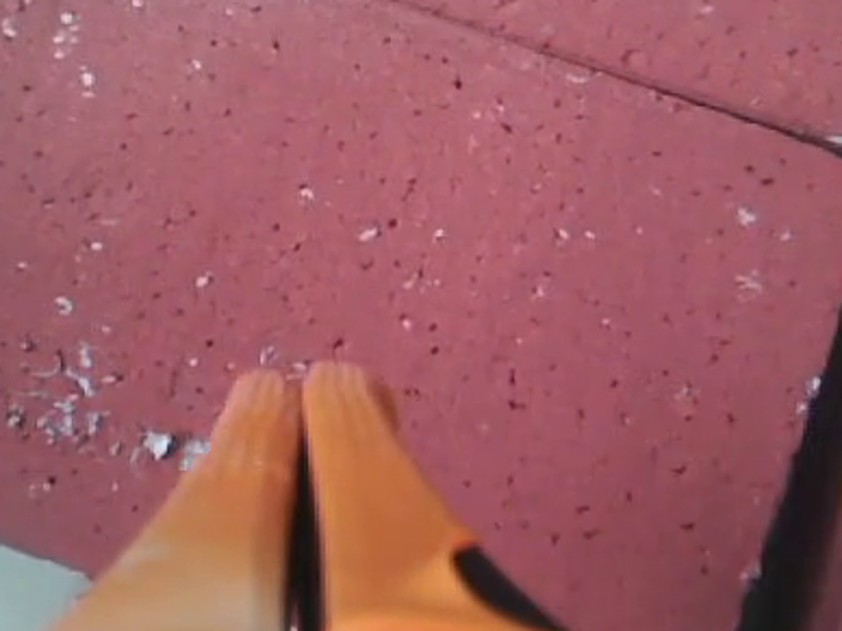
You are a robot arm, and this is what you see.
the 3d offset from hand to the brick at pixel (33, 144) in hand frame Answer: 53 mm to the left, then 3 mm up, then 97 mm forward
